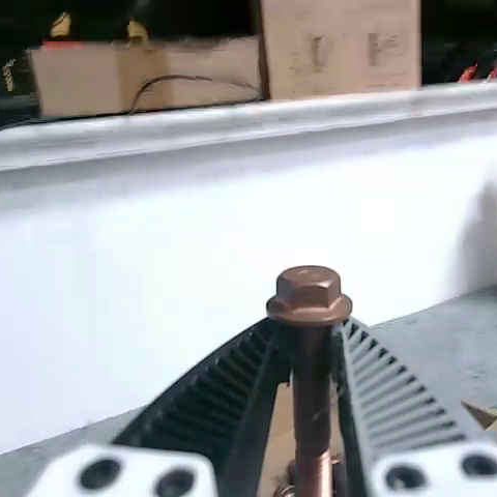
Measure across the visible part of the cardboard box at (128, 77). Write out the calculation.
Physical span: about 19.6 cm
Opposite edges: (35, 82), (259, 72)
Apparent span = sqrt((259 - 35)^2 + (82 - 72)^2) = 224 px
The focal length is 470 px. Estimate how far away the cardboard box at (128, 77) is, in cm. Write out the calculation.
Depth = focal length * physical span / apparent span = 470 * 19.6 / 224 = 41.1 cm
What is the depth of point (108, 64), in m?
0.41
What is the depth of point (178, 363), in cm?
48.4
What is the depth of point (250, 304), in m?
0.51
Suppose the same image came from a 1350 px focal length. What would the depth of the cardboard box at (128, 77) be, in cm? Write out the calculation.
Depth = focal length * physical span / apparent span = 1350 * 19.6 / 224 = 118.1 cm
